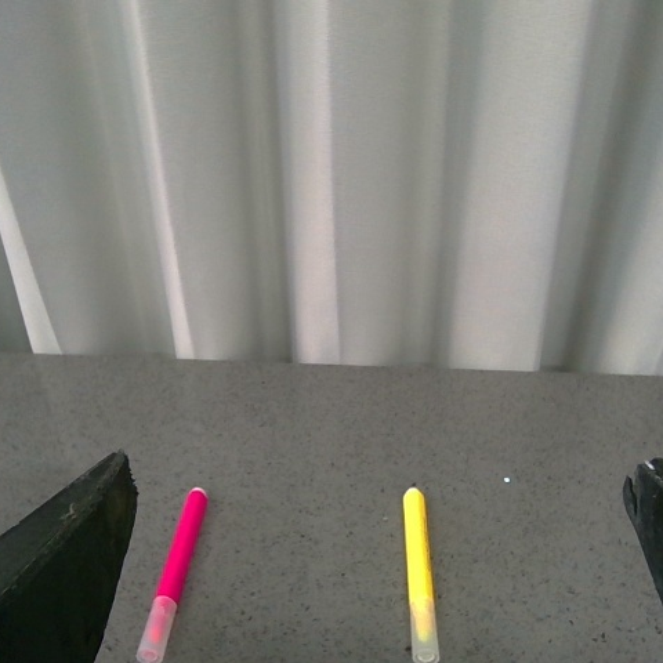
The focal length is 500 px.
<question>The yellow marker seen at column 419, row 565 is fixed in place; which horizontal direction should the pink pen seen at column 177, row 568 be shifted to reach it?</question>
<answer>Right.</answer>
<question>Considering only up and down in the image, which one takes the gripper away from the yellow marker seen at column 419, row 565?</question>
<answer>Up.</answer>
